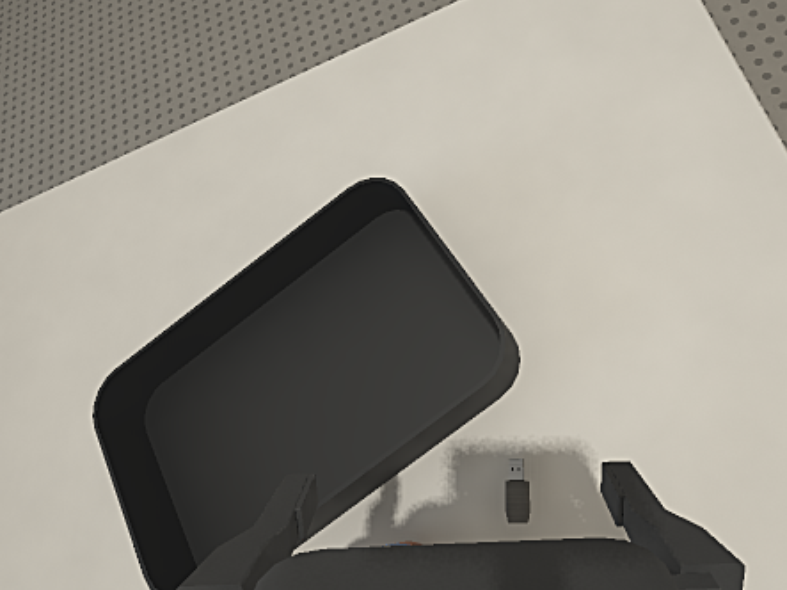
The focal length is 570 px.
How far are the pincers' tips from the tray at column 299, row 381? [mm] 220 millimeters
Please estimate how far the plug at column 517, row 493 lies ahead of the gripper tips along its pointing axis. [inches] 4.2 inches
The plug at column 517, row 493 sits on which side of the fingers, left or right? right
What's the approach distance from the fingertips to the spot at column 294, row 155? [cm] 29.7 centimeters
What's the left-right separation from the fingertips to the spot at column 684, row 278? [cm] 13.5 centimeters to the right
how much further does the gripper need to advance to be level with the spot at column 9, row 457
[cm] 23.1 centimeters
